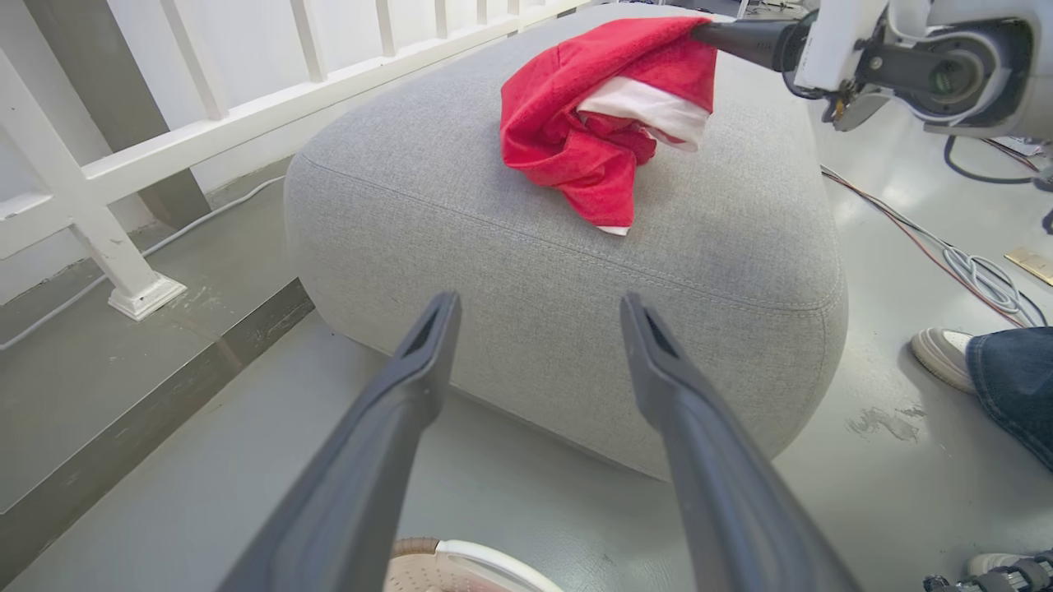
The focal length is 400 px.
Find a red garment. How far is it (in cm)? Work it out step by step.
Position in the image: (579, 149)
Edges: (553, 47), (671, 144)
Size in pixels = √((671 − 553)² + (144 − 47)²) = 153 px
True size ≈ 11.2 cm
Distance from the camera = focal length × true size / size in pixels = 400 × 11.2 / 153 = 29.3 cm
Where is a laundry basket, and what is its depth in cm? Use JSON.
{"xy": [433, 566], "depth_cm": 31.8}
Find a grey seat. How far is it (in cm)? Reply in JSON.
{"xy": [418, 220], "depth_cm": 34.0}
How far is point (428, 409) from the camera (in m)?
0.086
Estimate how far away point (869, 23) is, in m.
0.178
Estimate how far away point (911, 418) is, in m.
0.574
